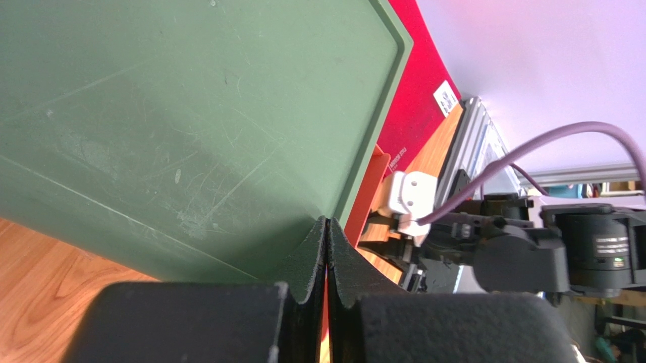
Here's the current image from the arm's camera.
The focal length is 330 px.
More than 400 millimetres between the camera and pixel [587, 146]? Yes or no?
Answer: Yes
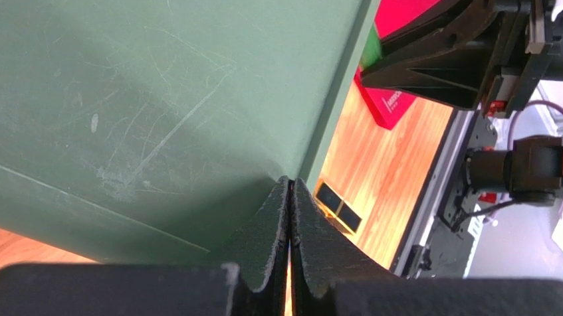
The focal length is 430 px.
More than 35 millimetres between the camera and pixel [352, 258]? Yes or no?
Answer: Yes
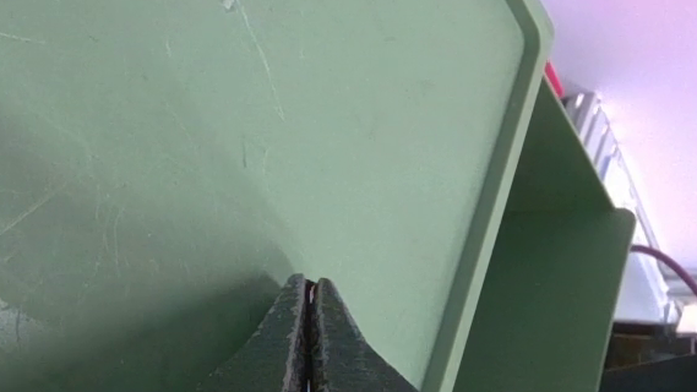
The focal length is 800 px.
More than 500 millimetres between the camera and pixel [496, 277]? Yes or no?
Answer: No
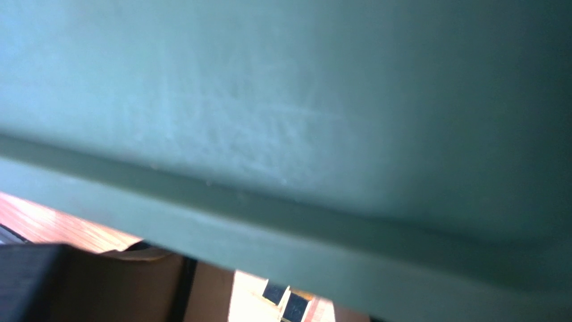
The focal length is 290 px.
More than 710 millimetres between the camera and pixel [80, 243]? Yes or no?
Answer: No
